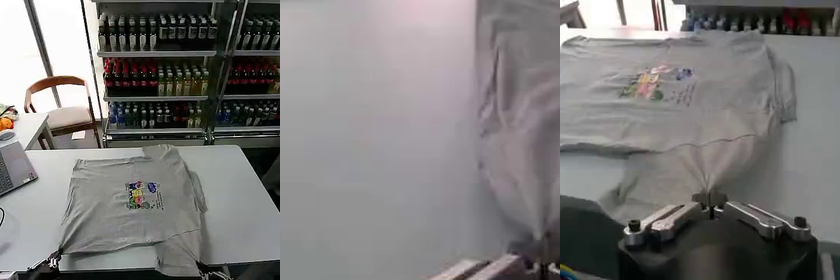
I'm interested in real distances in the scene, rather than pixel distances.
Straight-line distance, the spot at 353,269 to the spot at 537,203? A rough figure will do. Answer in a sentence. The Euclidean distance from the spot at 353,269 to the spot at 537,203 measures 0.11 m.
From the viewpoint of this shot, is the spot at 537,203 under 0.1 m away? no
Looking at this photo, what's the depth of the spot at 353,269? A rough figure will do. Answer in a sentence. The image puts the spot at 353,269 at a depth of 0.26 m.
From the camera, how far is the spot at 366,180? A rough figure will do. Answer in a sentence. The image puts the spot at 366,180 at a depth of 0.30 m.
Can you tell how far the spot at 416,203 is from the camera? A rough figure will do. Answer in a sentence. The distance between the lens and the spot at 416,203 is 0.29 m.
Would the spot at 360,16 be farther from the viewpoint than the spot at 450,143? yes
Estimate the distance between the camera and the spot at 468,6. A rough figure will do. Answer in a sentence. The z-distance from the camera to the spot at 468,6 is 0.49 m.
